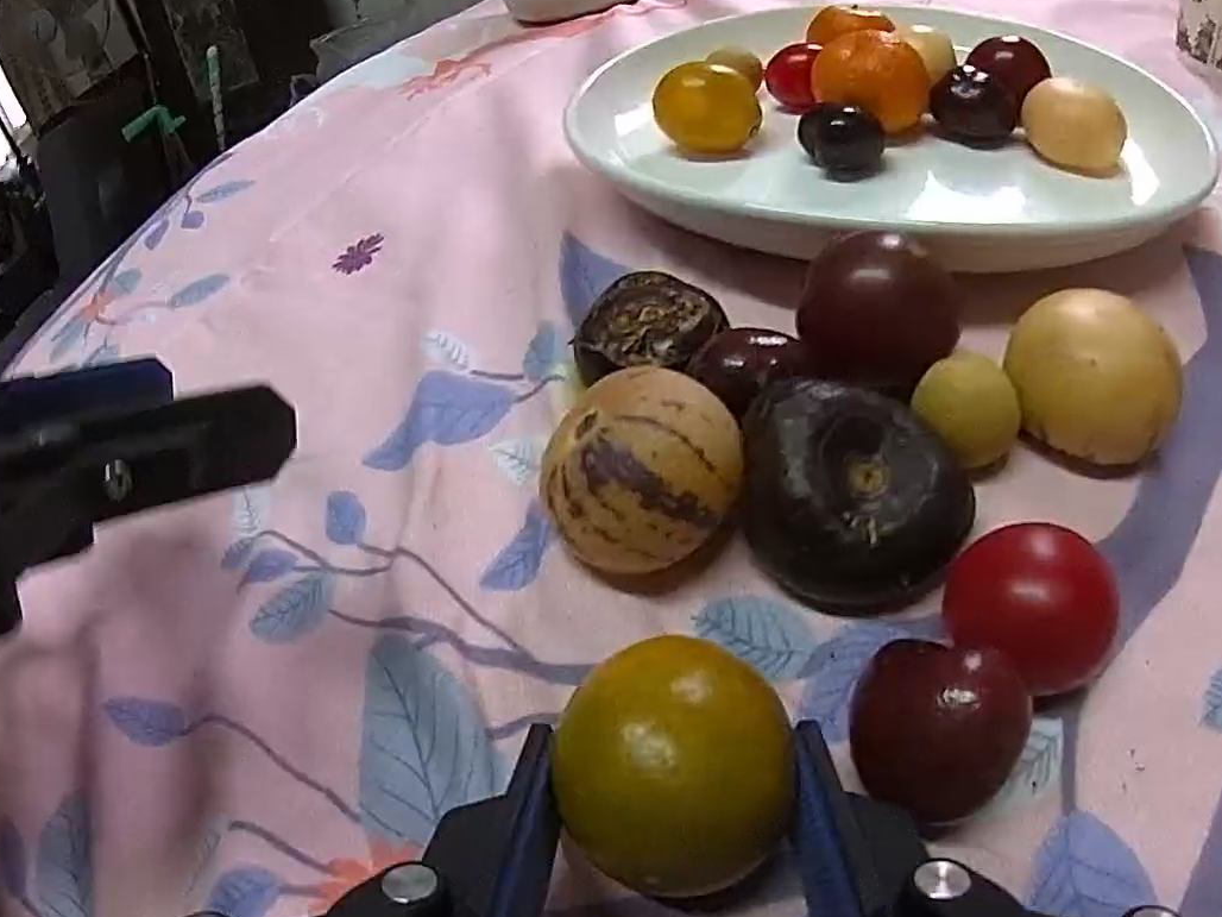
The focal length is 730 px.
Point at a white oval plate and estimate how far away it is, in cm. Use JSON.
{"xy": [936, 182], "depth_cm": 22.2}
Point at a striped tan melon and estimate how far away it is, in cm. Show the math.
Position in the image: (644, 462)
Edges: (582, 562), (700, 385)
Apparent size = sqrt((700 - 582)^2 + (562 - 385)^2) = 213 px
Actual size ≈ 4.0 cm
Distance = focal length * actual size / apparent size = 730 * 4.0 / 213 = 13.7 cm
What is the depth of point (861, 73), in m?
0.223
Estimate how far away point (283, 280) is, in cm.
27.6
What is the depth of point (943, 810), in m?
0.103
